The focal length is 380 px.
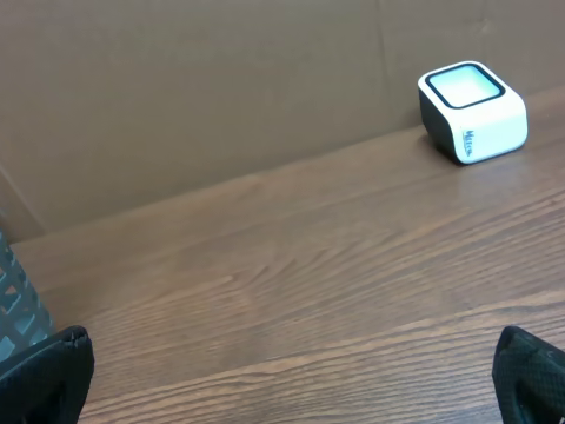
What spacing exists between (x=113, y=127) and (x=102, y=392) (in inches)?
16.87

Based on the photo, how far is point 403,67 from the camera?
570mm

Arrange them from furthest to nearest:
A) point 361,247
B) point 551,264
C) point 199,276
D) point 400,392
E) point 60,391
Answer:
1. point 199,276
2. point 361,247
3. point 551,264
4. point 400,392
5. point 60,391

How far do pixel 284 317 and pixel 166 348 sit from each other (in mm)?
111

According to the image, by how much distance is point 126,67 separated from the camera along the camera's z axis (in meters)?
0.57

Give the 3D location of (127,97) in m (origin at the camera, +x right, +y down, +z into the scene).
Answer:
(-0.239, -0.177, 0.591)

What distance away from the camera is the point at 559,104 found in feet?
1.72

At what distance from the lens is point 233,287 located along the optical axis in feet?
1.28

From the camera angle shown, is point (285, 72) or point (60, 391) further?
point (285, 72)

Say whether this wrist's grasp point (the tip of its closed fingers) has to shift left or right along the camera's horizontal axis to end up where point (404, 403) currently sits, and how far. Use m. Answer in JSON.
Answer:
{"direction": "right", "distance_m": 0.078}

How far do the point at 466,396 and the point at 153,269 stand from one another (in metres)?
0.36

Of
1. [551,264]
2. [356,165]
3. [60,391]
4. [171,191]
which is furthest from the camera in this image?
[171,191]

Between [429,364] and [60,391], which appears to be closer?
[60,391]

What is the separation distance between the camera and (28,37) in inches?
21.61

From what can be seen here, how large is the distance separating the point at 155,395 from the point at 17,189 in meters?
0.55

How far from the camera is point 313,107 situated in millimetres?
598

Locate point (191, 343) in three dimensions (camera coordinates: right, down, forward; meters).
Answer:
(-0.082, 0.117, 0.341)

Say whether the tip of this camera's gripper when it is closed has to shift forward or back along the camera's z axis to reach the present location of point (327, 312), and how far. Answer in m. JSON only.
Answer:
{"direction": "forward", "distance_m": 0.230}

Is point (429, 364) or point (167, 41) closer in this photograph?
point (429, 364)

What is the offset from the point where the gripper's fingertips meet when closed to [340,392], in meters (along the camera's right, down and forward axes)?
(0.040, 0.090, 0.166)

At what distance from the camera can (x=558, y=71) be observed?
573mm

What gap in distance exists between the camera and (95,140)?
0.63 meters

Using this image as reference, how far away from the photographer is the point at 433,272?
329mm

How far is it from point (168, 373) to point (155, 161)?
41.0 centimetres

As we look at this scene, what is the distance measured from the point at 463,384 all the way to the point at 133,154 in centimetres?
57.6

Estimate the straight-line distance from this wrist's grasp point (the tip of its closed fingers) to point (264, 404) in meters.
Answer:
0.20

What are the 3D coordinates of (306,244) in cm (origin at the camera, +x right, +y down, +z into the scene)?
(2.6, 3.5, 41.9)
